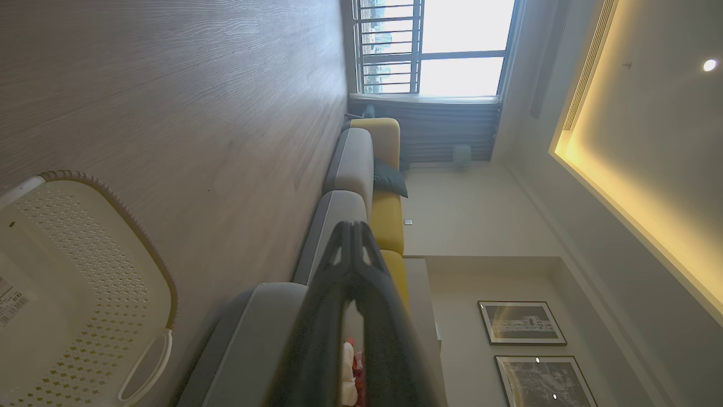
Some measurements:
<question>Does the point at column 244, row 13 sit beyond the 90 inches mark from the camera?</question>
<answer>Nope.</answer>
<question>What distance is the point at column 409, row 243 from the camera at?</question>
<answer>~2.760 metres.</answer>
